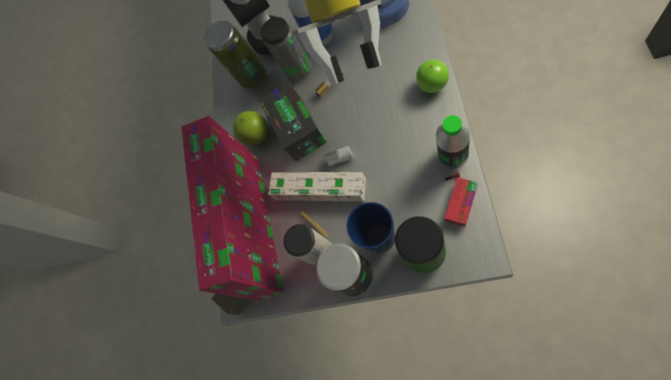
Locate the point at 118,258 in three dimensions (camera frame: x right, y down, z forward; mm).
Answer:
(-1050, 330, 2029)

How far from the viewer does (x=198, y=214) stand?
0.659 m

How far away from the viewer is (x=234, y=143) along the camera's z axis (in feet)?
2.588

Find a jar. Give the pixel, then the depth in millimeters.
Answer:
[235, 54], 849 millimeters

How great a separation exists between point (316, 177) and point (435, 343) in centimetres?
101.5

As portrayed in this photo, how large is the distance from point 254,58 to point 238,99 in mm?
106

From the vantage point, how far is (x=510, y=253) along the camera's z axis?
155.6 cm

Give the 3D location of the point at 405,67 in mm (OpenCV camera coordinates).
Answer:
(145, -255, 868)

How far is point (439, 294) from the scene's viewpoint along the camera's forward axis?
1.578 meters

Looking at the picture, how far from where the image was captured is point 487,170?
5.498 ft

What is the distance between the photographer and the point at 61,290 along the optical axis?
6.756ft

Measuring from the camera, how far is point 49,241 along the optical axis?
1772 mm

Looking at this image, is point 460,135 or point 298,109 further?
point 298,109

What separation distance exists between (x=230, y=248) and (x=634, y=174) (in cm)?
154.1

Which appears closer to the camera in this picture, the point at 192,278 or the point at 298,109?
the point at 298,109

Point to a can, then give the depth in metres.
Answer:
(421, 244), 0.634 metres

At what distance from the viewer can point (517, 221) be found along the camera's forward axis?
5.200 feet

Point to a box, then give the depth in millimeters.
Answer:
(461, 202), 727 millimeters

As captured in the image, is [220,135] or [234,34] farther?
[234,34]

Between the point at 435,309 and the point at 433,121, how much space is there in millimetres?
967
